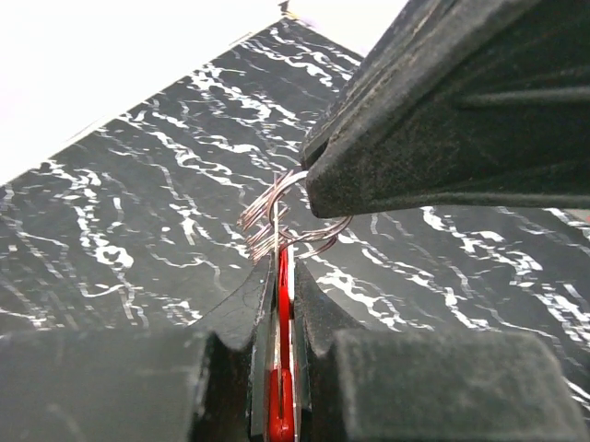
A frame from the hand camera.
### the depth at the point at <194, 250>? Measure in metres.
About 0.412 m.

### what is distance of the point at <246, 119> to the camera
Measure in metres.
The point at <246, 119> sits about 0.537 m away.

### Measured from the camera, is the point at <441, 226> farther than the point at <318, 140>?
Yes

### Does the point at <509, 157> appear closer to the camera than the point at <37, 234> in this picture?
Yes

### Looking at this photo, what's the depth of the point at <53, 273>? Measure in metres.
0.383 m from the camera.

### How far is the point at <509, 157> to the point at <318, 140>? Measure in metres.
0.039 m

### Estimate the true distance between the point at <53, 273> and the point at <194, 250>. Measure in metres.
I'd say 0.148 m.

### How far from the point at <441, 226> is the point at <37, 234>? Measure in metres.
Around 0.484 m.

